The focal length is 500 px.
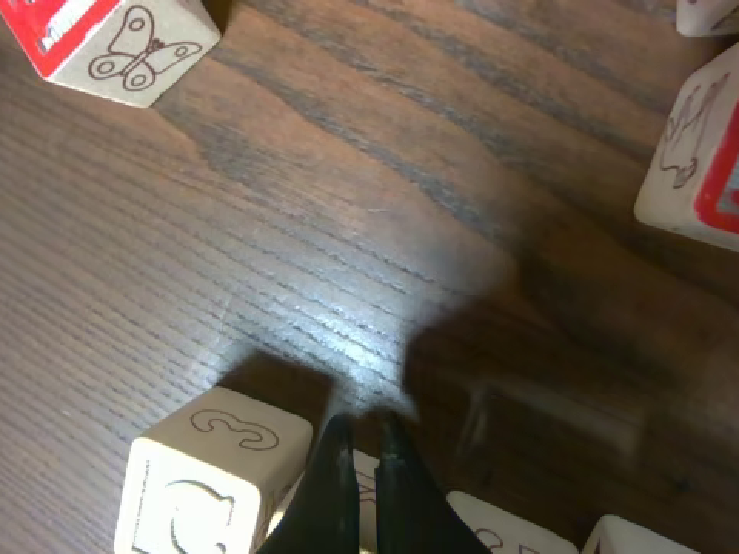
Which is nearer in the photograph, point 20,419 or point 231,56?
point 231,56

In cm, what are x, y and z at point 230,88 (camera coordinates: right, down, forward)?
(-3.3, -4.5, 11.7)

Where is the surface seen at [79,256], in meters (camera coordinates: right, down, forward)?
(-0.079, -0.006, 0.133)

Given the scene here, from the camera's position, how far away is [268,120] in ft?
0.378

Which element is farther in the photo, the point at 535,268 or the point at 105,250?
the point at 105,250

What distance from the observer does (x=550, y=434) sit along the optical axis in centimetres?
10.9

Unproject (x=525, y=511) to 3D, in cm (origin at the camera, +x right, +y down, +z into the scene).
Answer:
(3.5, 5.2, 11.2)

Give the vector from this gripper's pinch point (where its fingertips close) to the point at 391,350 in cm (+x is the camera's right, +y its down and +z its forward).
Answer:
(0.9, -1.8, 2.0)

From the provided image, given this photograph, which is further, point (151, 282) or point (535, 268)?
point (151, 282)

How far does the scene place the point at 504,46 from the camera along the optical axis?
0.102 metres

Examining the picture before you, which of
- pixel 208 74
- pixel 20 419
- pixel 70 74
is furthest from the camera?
pixel 20 419

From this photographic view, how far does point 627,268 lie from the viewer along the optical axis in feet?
0.333

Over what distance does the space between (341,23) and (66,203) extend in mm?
87

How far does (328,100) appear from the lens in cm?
11.1

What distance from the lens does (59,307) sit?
136mm

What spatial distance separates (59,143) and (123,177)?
22mm

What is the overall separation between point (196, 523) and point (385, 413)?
1.82 inches

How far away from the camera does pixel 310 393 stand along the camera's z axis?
0.398ft

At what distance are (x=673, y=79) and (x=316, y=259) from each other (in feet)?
0.264

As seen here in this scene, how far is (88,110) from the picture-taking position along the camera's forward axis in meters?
0.126

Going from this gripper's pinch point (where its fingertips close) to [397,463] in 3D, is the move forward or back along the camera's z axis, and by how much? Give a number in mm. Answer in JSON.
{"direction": "back", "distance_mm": 19}

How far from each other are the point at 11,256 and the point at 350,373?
0.104 m

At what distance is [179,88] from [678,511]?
0.479ft

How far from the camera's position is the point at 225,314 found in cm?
12.4

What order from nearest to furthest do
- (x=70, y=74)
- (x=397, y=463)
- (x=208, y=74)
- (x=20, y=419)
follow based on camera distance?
(x=397, y=463)
(x=70, y=74)
(x=208, y=74)
(x=20, y=419)

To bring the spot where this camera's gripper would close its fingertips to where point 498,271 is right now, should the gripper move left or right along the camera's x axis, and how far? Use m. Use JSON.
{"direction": "right", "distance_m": 0.031}

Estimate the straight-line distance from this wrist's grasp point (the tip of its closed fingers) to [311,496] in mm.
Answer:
30
